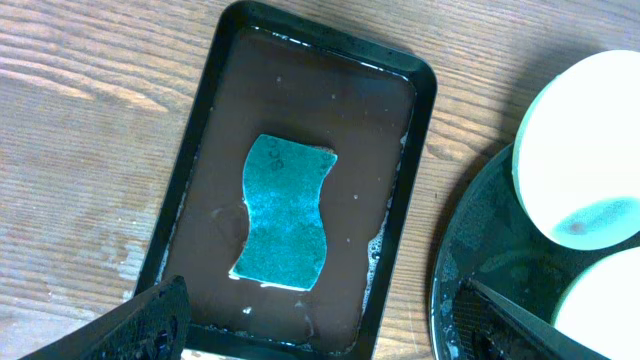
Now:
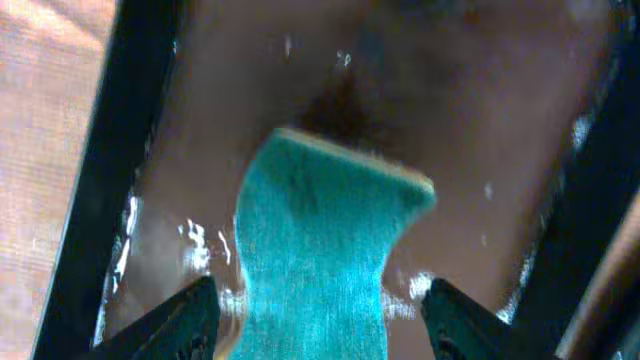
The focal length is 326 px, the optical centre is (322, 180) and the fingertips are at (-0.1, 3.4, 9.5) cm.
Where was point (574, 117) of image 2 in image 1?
[400, 137]
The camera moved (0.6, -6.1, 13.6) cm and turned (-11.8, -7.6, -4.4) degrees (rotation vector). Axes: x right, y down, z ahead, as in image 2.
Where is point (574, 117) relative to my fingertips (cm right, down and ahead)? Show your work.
In image 1: (400, 137)
Lens distortion: small
Without the rotation = (400, 137) rotated by (11.8, 7.6, 4.4) degrees = (459, 71)
Shift in x = 459 - 574 = -115 px
Pixels from centre = 459 - 322 = 137 px
Depth = (focal length · move right - pixels from centre · move ahead) / shift = (326 · 0.6 - 137 · 13.6) / (-115) = (195.6 - 1863.2) / (-115) = -1667.6 / (-115) = 14.5 cm
Right of the camera ≈ 11.4 cm
Down from the camera ≈ -2.8 cm
From the fingertips = (right, down, depth) - fingertips = (11.4, -2.8, 14.5) - (-0.1, 3.4, 9.5) = (11.5, -6.2, 5.0) cm
Between the fingers? no
